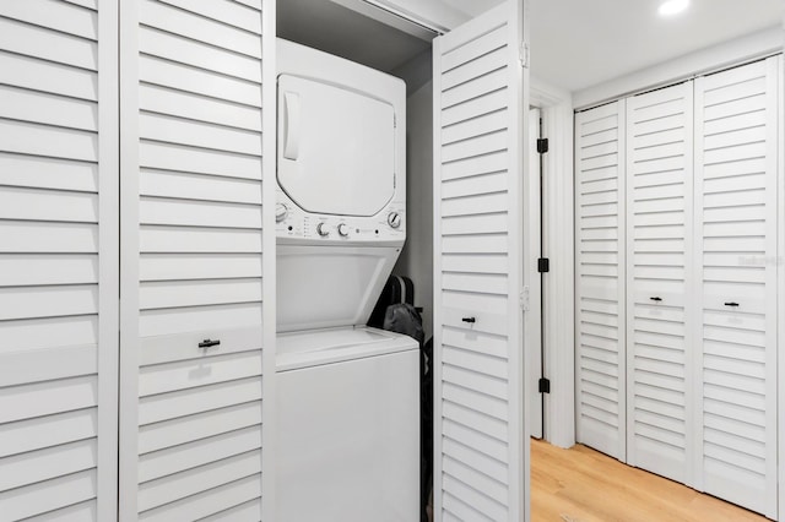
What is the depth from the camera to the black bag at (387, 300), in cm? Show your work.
Edges: (405, 275), (380, 328)
True size across the view ~ 31.3 cm
Size in pixels = sqrt((405 - 380)**2 + (328 - 275)**2) = 59 px
Focal length ~ 410 px
Depth = focal length * true size / size in pixels = 410 * 31.3 / 59 = 217.5 cm
